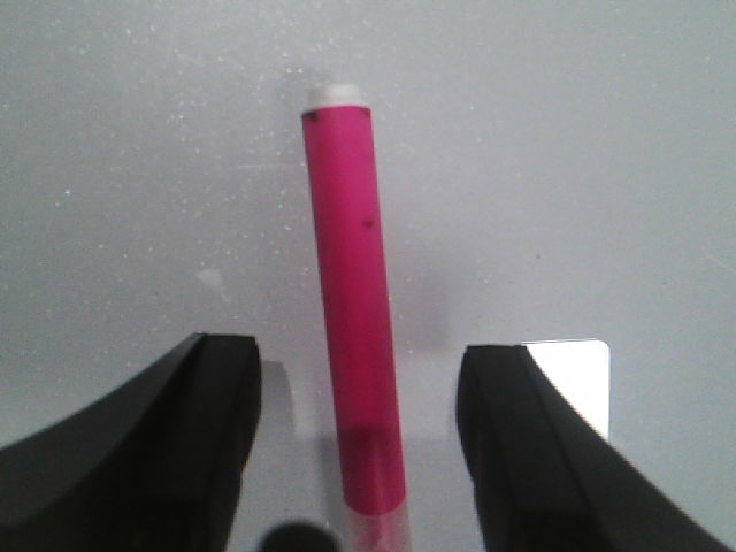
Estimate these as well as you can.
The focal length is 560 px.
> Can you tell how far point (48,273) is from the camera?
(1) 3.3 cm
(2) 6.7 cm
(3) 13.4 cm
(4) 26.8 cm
3
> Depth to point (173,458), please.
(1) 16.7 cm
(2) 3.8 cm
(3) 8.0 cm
3
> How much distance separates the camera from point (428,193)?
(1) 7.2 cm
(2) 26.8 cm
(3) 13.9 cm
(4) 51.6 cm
3
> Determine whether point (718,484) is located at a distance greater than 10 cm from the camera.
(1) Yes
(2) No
1
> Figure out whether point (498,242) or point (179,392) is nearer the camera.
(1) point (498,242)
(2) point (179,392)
2
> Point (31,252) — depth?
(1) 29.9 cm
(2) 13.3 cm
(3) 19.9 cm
2
